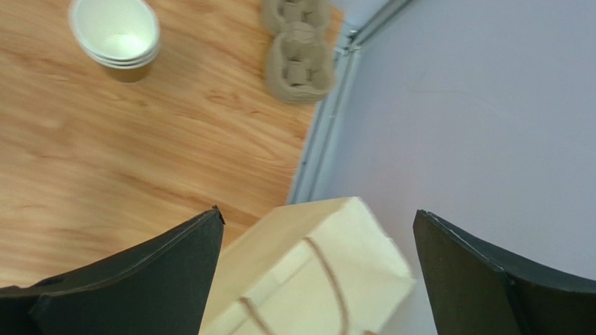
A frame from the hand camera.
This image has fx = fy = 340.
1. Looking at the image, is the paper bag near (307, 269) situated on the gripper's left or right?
Left.
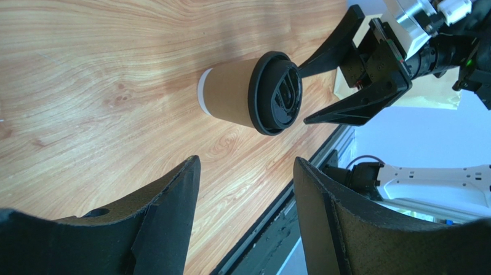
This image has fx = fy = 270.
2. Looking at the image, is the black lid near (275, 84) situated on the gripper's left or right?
Right.
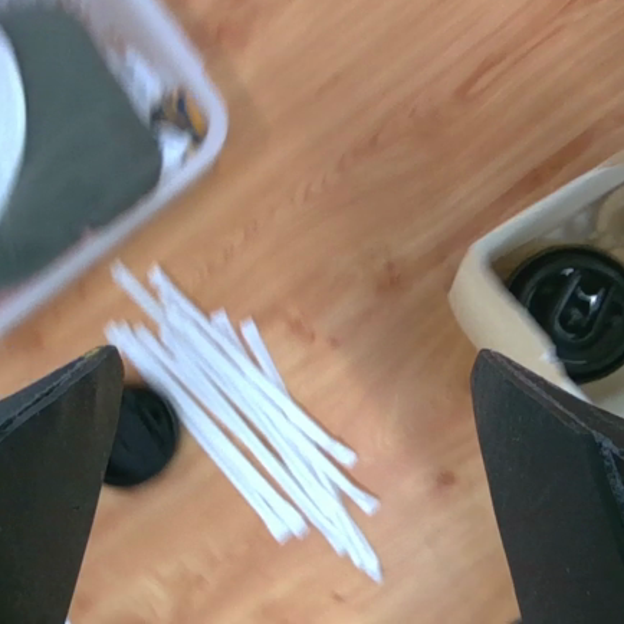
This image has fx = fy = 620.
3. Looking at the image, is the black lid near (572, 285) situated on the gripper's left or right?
Right.
